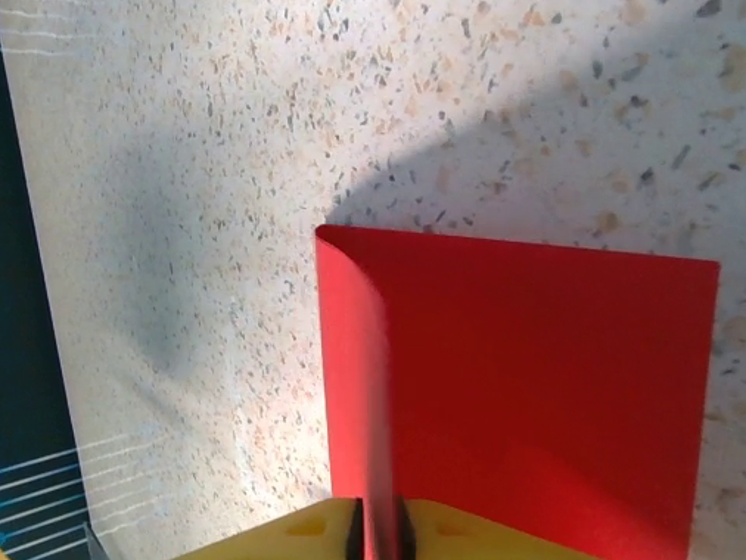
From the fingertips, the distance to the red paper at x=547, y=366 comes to 0.038 metres.
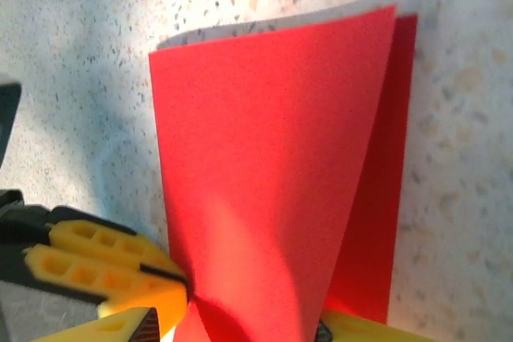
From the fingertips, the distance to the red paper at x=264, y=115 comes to 0.058 metres.
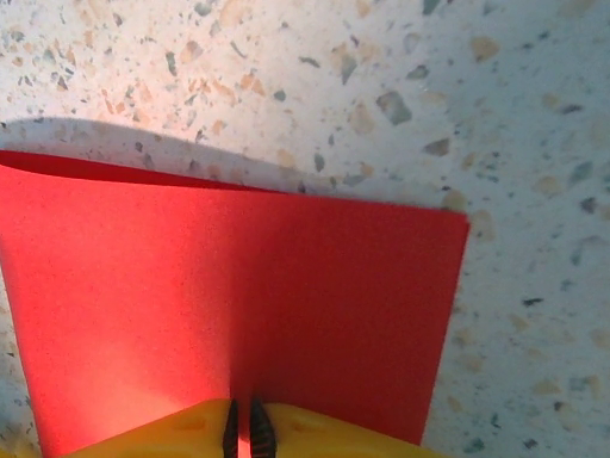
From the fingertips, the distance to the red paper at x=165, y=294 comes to 0.031 metres.
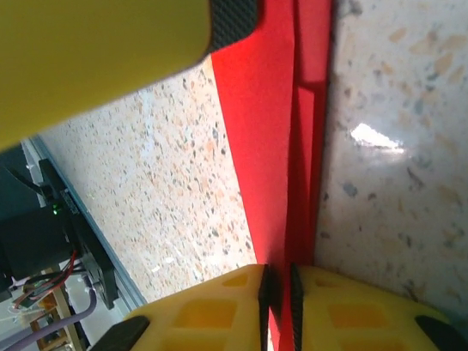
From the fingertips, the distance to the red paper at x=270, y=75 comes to 0.056 metres.
